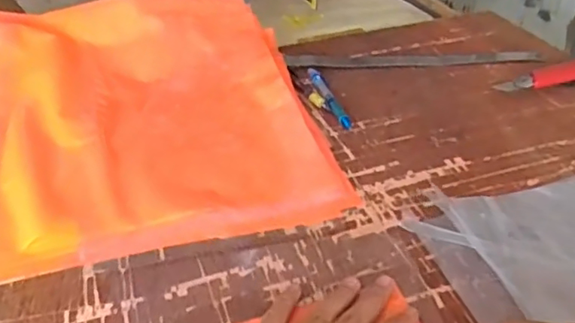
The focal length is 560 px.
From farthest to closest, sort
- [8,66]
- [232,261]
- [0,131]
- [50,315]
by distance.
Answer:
1. [8,66]
2. [0,131]
3. [232,261]
4. [50,315]

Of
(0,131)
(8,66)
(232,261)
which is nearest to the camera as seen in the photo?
(232,261)

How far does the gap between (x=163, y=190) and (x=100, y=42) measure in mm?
277

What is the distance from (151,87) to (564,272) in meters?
0.45

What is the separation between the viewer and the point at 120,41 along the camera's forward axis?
0.67 metres

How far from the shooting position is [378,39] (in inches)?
29.10

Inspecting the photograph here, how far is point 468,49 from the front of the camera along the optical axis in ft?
2.30

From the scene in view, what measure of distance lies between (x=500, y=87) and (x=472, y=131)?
90 mm

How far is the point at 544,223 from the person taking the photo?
1.436 ft

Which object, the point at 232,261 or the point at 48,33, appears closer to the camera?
the point at 232,261

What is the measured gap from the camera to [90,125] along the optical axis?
0.55 m

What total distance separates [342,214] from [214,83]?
0.26 metres

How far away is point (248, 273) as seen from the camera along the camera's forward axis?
40.7 cm

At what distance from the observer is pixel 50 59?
0.63 m

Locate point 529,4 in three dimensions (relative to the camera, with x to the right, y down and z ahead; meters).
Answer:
(0.593, -0.386, 1.366)

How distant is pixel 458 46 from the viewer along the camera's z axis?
2.322ft

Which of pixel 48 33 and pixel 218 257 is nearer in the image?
pixel 218 257

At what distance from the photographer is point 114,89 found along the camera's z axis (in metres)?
0.61

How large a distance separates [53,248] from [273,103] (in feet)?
0.86

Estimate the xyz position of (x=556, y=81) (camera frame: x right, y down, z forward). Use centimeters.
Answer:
(29.1, -8.7, 60.3)

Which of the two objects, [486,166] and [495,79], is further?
[495,79]

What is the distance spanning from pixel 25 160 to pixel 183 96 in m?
0.18

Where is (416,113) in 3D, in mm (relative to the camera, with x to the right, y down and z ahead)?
(134, -50, 581)
